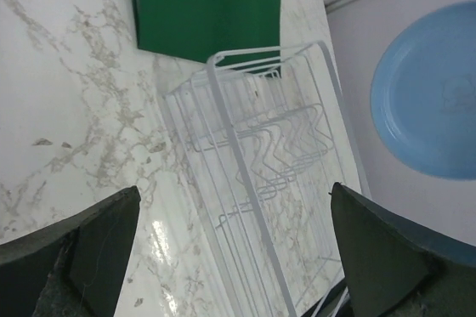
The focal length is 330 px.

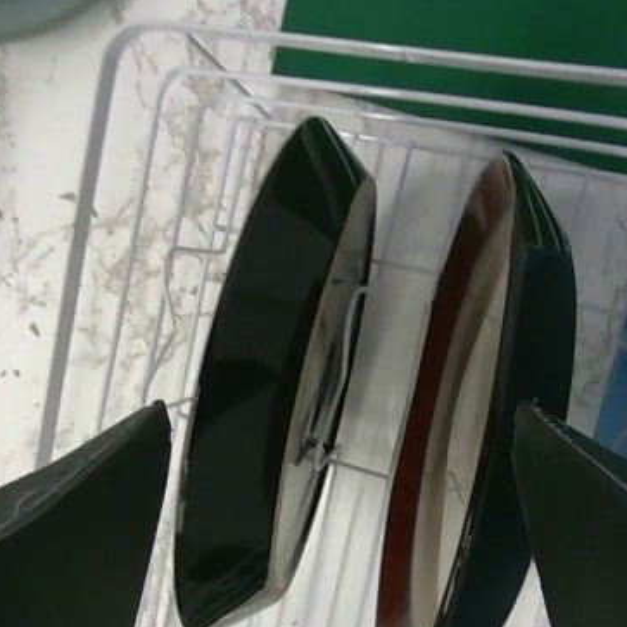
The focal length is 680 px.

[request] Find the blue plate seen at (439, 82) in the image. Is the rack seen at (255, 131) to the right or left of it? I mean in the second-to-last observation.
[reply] left
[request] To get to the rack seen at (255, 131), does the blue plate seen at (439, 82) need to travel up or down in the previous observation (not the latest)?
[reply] down
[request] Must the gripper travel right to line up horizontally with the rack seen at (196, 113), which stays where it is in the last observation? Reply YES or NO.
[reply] NO
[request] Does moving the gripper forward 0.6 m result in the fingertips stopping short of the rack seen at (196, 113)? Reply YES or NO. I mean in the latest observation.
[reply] NO
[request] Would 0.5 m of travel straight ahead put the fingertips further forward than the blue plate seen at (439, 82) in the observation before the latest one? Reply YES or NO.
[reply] YES
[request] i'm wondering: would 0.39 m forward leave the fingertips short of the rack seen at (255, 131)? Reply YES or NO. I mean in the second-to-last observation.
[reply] NO
